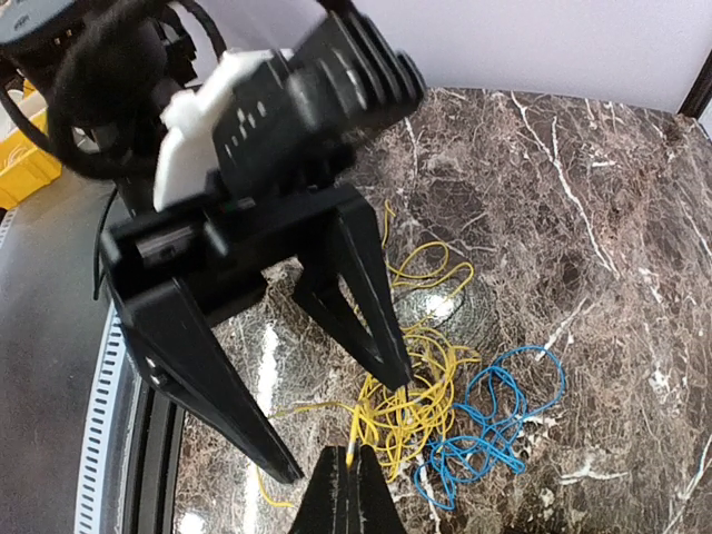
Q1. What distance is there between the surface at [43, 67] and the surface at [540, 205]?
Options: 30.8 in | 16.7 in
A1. 16.7 in

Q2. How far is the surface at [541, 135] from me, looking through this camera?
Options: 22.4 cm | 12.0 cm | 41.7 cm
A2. 41.7 cm

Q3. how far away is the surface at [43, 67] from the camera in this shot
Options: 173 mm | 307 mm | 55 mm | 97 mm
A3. 97 mm

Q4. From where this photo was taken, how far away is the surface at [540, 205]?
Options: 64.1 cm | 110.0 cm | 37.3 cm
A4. 37.3 cm

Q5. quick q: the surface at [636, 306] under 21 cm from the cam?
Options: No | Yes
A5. No

